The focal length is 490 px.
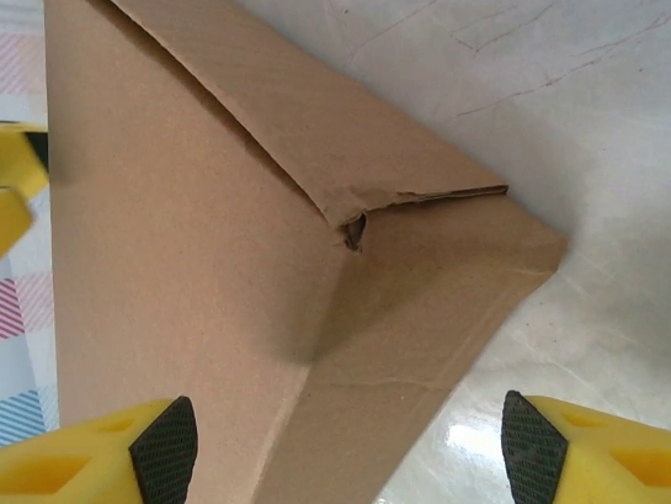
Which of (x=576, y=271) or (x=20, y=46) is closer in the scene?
(x=576, y=271)

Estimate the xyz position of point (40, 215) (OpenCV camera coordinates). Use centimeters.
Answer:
(-28.7, -3.6, 46.8)

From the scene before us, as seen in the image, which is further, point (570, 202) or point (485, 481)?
point (485, 481)

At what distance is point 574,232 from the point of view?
0.340 ft

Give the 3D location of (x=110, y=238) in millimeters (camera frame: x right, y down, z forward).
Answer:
(-73, -4, 156)

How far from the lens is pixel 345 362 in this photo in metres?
0.095

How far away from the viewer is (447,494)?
0.480 ft

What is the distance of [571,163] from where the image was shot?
0.101 meters

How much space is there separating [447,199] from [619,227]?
0.117 ft

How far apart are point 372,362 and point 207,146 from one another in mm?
57

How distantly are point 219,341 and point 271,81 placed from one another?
61 millimetres

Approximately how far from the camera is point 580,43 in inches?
3.74

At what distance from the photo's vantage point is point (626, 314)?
9.9 centimetres

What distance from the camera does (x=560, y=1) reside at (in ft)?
0.315

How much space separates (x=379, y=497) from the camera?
0.557 feet

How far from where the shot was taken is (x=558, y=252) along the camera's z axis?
105 millimetres

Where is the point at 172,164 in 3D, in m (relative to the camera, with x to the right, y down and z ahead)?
(-0.039, -0.021, 0.115)

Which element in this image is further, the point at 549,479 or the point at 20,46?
the point at 20,46

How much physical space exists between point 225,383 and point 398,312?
0.048m

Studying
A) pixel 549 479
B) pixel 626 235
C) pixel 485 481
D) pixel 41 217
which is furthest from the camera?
pixel 41 217

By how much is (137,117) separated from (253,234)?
0.057m

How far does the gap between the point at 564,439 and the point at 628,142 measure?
0.192ft

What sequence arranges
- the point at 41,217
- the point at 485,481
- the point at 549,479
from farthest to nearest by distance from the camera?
the point at 41,217, the point at 485,481, the point at 549,479
